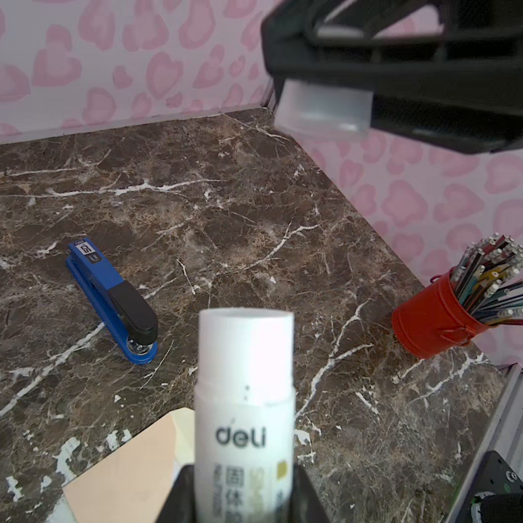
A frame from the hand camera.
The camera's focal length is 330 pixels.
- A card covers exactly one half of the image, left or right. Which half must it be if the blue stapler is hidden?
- Left
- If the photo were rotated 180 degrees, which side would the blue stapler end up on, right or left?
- Right
